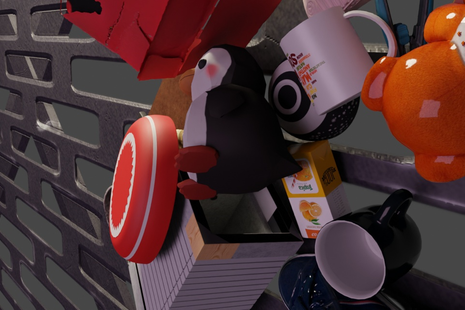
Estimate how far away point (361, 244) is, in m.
0.444
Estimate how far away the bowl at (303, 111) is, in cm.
55.4
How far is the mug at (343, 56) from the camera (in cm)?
46.4
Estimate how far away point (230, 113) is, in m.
0.469
